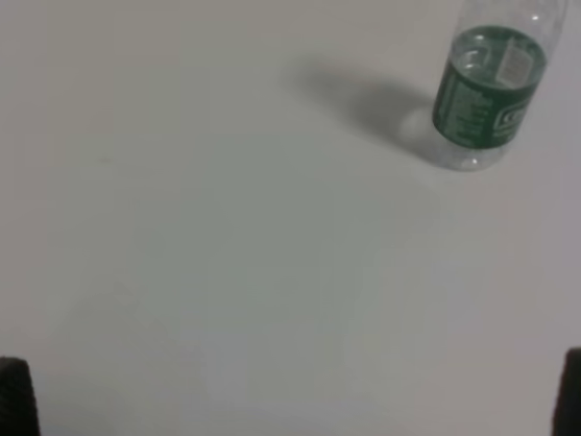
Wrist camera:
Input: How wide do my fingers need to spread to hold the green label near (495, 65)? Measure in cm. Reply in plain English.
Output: Side to side, the width of the green label near (495, 65) is about 5.5 centimeters.
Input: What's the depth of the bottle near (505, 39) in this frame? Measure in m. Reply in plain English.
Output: From the lens, the bottle near (505, 39) is about 0.375 meters away.
